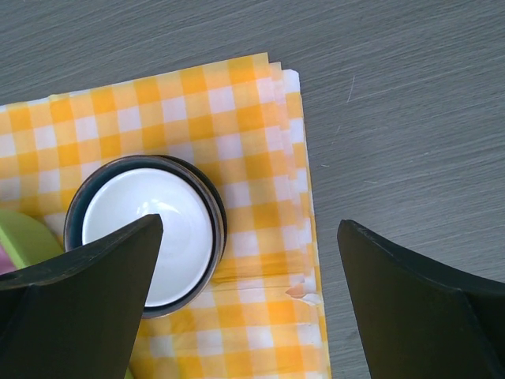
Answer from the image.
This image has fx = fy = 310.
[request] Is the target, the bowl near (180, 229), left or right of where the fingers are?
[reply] left
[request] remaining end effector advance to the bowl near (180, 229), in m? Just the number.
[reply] 0.062
